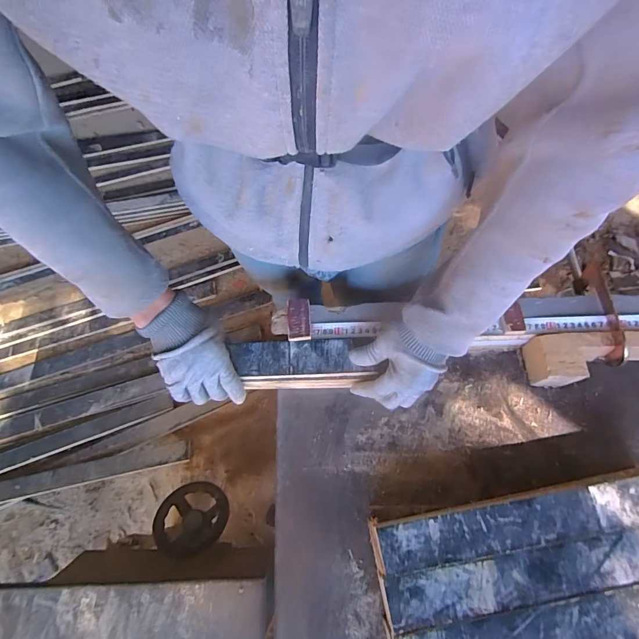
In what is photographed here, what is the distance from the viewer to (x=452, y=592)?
403mm

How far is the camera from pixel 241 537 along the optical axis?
0.93m

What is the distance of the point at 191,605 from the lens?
1.500 ft

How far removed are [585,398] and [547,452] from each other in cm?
10.7

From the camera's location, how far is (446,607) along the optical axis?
398mm

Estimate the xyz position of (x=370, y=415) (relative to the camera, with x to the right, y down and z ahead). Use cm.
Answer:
(7.4, 14.0, 54.1)

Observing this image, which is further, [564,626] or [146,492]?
[146,492]

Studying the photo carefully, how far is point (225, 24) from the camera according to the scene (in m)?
0.15

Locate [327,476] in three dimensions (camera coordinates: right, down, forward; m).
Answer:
(0.011, 0.214, 0.509)

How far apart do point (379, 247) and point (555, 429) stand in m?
0.37

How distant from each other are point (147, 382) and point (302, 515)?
1.00 metres

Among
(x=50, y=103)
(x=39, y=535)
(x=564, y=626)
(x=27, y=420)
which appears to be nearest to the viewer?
(x=50, y=103)

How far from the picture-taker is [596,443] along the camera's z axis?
52.2cm

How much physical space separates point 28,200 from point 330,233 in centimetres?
27.7

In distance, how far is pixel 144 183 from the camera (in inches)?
70.18

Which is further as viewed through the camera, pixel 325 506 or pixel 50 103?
pixel 325 506

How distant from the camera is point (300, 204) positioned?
1.285 feet

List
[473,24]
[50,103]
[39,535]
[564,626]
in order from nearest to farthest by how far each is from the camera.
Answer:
[473,24]
[50,103]
[564,626]
[39,535]

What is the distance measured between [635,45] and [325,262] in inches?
12.35

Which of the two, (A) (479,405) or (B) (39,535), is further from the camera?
(B) (39,535)

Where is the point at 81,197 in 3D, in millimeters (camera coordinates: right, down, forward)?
(-236, -121, 369)

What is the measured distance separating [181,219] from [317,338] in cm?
132.7

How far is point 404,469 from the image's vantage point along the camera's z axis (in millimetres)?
512
